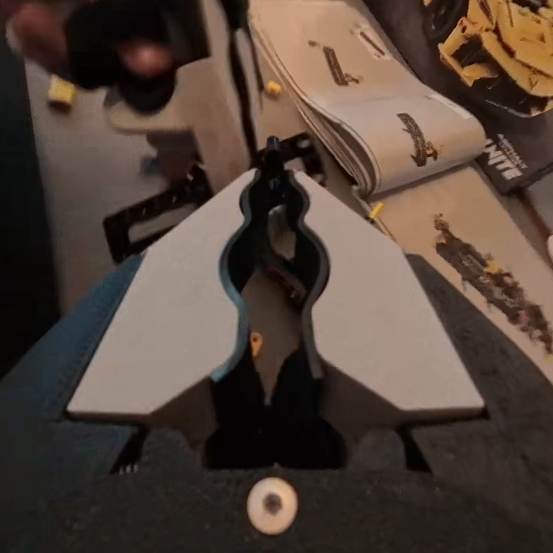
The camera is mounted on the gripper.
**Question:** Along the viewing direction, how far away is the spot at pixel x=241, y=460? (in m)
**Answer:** 0.244 m.

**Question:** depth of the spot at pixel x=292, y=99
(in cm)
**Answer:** 38.6 cm.

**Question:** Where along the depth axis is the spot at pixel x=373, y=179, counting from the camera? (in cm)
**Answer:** 34.9 cm.

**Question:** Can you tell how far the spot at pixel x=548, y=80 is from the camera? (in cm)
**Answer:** 39.6 cm.

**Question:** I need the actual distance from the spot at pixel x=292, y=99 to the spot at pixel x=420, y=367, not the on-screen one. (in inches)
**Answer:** 14.4 in.

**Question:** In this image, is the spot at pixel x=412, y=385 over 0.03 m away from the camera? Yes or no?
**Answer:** Yes.

